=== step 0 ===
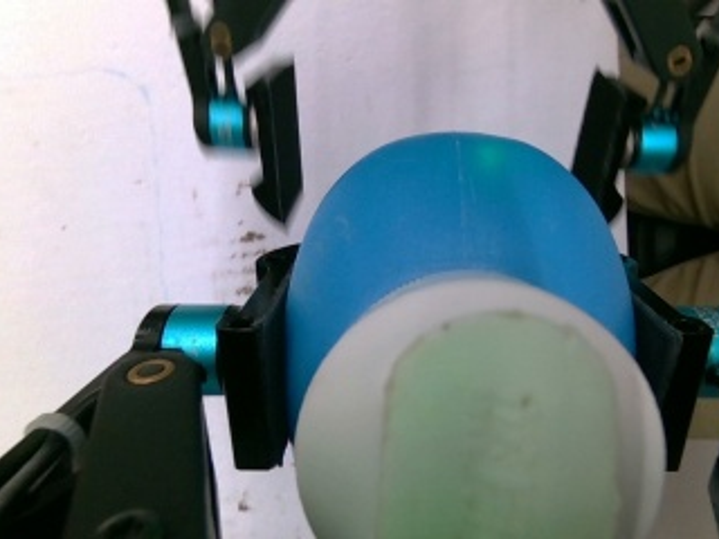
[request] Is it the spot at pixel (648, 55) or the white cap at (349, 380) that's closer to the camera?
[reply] The white cap at (349, 380)
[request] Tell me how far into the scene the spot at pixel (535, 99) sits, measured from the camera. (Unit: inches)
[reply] 11.7 inches
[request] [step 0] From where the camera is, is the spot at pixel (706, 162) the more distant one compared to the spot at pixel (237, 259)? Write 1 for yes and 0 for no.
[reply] 1
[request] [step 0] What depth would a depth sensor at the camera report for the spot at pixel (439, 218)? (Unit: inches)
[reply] 3.1 inches
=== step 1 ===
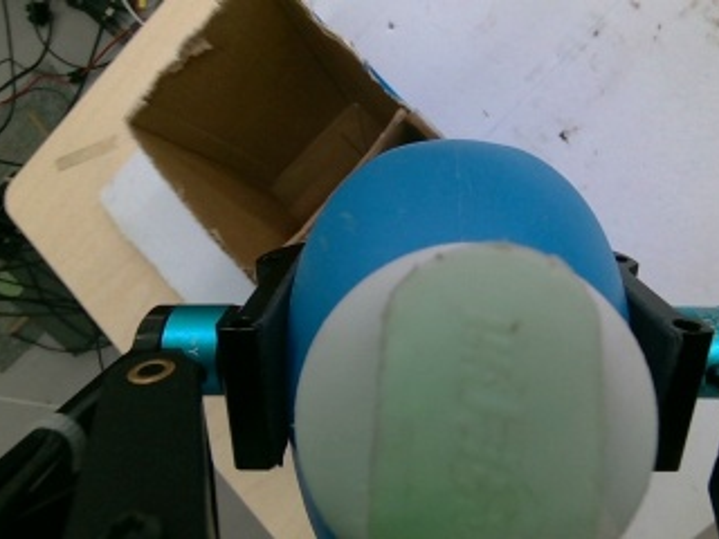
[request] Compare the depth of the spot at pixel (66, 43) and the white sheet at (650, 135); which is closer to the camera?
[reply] The white sheet at (650, 135)
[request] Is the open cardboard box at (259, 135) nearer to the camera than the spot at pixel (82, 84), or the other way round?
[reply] The open cardboard box at (259, 135)
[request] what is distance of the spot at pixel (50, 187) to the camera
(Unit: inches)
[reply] 17.7 inches
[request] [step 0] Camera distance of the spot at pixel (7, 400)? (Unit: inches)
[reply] 13.9 inches
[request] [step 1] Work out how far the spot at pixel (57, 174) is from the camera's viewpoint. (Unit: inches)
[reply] 17.7 inches
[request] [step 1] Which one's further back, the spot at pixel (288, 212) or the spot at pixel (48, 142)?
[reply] The spot at pixel (48, 142)
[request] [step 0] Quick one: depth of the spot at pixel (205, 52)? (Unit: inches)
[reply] 5.0 inches
